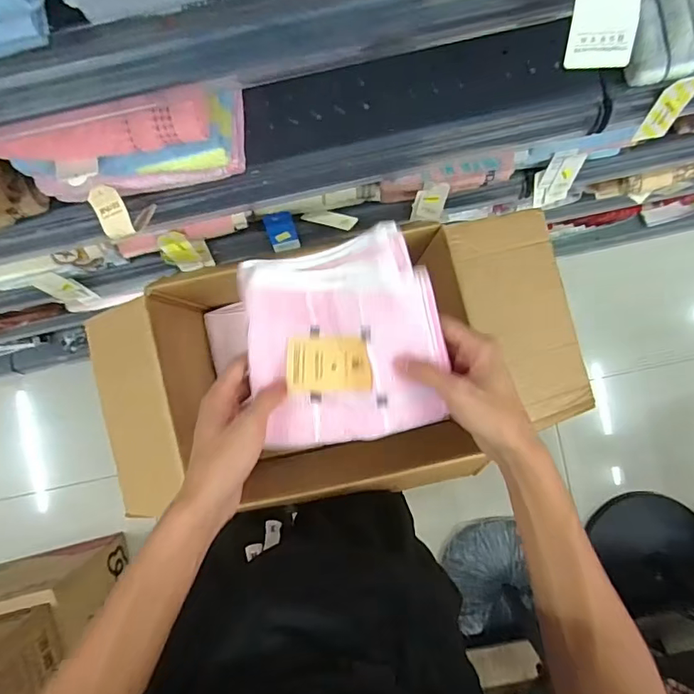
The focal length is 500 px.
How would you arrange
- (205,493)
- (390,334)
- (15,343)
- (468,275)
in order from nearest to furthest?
(205,493), (390,334), (468,275), (15,343)

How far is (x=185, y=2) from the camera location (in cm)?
26.7

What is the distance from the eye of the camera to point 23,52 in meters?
0.272

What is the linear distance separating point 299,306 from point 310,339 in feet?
0.104

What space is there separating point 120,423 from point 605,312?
1759mm

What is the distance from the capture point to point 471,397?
0.403m

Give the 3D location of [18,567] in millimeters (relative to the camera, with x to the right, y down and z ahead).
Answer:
(-803, 537, 1210)

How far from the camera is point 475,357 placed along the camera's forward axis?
0.433 metres

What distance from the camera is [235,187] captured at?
53.1 cm

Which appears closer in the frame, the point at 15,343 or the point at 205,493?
the point at 205,493

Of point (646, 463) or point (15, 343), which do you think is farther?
point (646, 463)

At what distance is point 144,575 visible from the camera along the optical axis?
1.153ft

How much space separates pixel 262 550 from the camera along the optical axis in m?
0.514

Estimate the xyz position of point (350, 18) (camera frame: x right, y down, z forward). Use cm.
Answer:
(0.2, -19.0, 28.6)

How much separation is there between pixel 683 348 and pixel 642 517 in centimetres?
65.0

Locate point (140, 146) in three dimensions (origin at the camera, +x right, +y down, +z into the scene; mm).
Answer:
(-170, -165, 409)

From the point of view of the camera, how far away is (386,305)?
1.394 feet

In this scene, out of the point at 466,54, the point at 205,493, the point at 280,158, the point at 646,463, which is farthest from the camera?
the point at 646,463

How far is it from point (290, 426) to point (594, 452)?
1390 millimetres

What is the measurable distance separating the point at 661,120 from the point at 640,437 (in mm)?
1179

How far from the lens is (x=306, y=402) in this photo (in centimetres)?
44.8

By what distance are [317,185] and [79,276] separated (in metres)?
0.402
